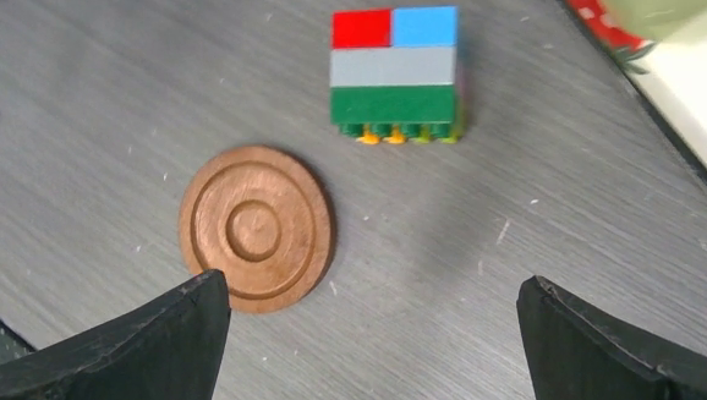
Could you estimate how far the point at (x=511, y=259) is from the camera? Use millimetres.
~313 millimetres
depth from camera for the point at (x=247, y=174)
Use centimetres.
~35.1 centimetres
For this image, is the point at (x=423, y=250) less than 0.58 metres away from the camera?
yes
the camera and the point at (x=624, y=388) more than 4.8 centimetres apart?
yes
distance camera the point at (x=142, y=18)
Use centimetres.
~38.5 centimetres
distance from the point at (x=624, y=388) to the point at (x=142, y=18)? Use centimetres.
~39.2 centimetres
